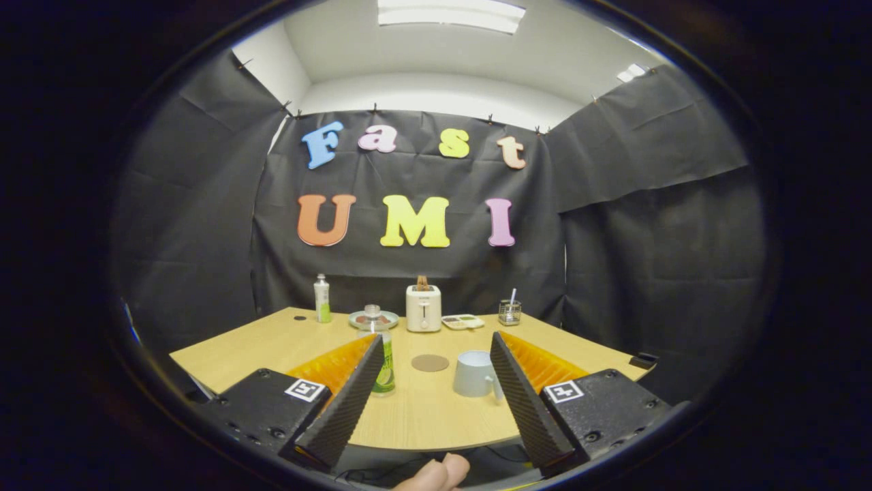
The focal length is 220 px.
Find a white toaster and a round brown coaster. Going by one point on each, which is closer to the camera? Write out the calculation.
White toaster: at (423, 308), depth ≈ 74.2 cm
Round brown coaster: at (430, 363), depth ≈ 48.9 cm
Depths: 48.9 < 74.2
Closer to the camera: round brown coaster
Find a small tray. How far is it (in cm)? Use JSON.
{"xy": [462, 321], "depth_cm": 84.0}
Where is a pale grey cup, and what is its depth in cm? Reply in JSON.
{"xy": [472, 373], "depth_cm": 33.4}
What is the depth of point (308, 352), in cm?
44.5
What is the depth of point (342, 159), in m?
1.034
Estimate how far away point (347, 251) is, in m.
0.993
